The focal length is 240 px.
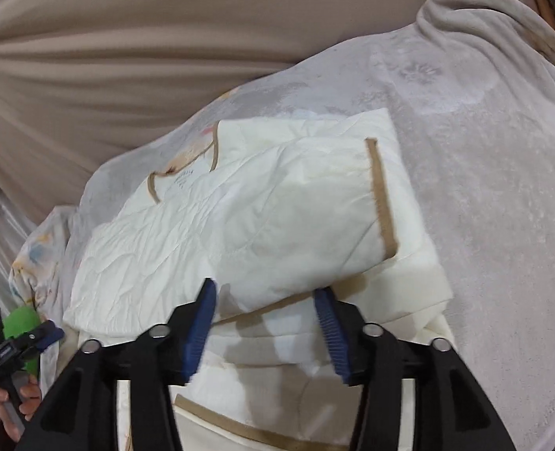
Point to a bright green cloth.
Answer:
(21,324)

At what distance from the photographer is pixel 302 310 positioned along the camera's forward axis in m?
0.134

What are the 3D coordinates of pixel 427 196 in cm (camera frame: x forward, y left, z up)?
(18.1, -13.0, 2.4)

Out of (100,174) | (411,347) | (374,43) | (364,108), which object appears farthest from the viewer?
(100,174)

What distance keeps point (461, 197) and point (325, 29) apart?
395 millimetres

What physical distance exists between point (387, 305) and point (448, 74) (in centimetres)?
32.3

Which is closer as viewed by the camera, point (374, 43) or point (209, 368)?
point (209, 368)

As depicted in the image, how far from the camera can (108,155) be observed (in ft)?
1.758

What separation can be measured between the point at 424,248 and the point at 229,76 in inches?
18.45

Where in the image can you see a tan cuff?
(380,199)

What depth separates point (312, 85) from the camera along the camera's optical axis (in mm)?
341

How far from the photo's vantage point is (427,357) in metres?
0.063

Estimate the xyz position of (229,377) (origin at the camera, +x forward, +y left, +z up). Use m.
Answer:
(0.148, 0.033, -0.108)

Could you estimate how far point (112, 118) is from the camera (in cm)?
44.1

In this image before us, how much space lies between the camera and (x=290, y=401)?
0.123m

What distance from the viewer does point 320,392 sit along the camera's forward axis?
119mm

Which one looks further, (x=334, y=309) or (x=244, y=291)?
(x=244, y=291)

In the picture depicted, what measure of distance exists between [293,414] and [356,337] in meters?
0.088

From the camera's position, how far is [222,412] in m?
0.131
